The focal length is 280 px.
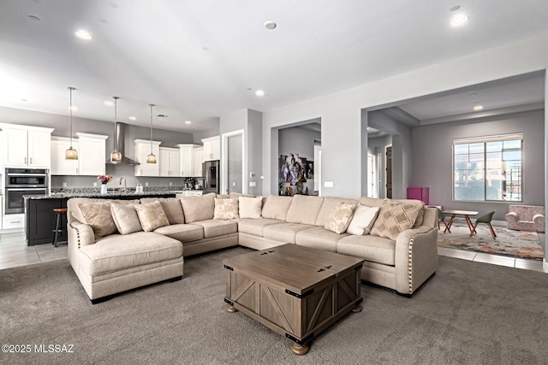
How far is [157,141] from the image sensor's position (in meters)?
8.93

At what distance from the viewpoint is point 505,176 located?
283 inches

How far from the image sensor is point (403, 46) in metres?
3.60

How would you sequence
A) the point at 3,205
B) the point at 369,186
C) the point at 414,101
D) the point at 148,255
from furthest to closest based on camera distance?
the point at 369,186 → the point at 3,205 → the point at 414,101 → the point at 148,255

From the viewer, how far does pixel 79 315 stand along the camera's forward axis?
234cm

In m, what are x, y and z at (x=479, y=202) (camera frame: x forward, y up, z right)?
(7.50, -0.53, 5.56)

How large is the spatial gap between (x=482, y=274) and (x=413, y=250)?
1.40 meters

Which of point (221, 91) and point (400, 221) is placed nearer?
point (400, 221)

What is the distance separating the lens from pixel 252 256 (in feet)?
8.65

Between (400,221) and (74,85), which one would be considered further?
(74,85)

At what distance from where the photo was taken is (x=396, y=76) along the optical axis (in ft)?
15.1

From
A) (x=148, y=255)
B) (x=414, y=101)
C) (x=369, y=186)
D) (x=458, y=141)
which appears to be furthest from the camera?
(x=369, y=186)

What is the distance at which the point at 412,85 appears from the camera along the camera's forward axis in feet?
14.6

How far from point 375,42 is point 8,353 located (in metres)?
4.51

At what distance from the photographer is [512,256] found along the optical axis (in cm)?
412

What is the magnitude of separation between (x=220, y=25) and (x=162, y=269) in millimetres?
2780

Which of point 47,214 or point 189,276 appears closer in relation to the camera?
point 189,276

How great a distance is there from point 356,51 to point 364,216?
2217mm

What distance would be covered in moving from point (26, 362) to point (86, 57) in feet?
12.3

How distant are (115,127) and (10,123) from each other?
2.19m

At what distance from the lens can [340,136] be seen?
17.8ft

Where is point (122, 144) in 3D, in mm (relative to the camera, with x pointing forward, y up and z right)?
(8156, 1136, -4455)

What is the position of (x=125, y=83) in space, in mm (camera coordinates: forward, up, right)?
(4887, 1754, -2624)
